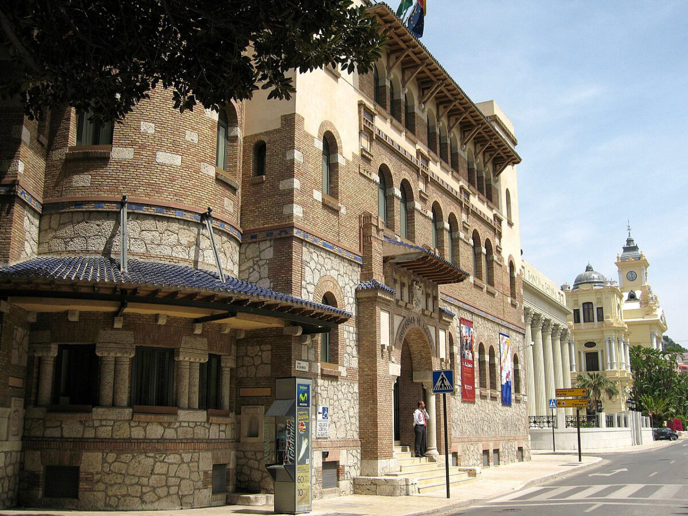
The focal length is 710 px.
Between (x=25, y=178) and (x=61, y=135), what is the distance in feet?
5.22

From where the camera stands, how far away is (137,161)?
16.2 m

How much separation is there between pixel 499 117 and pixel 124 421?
2776 cm

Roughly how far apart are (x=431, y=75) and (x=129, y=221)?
14568 millimetres

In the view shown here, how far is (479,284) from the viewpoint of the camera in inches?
1214

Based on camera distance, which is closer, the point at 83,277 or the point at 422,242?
the point at 83,277

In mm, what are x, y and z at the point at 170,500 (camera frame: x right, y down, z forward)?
(-3590, 5025, 14742)

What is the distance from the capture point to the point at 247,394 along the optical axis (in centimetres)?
1727

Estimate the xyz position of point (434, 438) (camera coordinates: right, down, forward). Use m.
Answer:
(3.01, 5.99, 23.58)

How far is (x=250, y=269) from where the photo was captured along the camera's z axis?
18.3 m

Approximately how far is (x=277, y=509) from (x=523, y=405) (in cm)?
2311

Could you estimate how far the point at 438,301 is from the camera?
973 inches

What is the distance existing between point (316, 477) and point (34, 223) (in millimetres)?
8861

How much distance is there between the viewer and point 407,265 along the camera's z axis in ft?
72.6

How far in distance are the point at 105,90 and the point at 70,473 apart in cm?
784

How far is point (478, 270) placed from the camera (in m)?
31.6

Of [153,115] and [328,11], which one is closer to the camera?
[328,11]

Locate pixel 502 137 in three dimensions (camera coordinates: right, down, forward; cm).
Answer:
(740, -563, 3325)

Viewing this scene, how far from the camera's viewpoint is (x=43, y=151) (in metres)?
16.2

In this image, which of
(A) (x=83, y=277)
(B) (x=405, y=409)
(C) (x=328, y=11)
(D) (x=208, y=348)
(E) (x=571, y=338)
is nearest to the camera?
(C) (x=328, y=11)

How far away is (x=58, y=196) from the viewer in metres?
16.0

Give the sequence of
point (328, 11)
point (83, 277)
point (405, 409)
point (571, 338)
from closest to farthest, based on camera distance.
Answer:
point (328, 11)
point (83, 277)
point (405, 409)
point (571, 338)

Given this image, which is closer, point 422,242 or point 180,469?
point 180,469
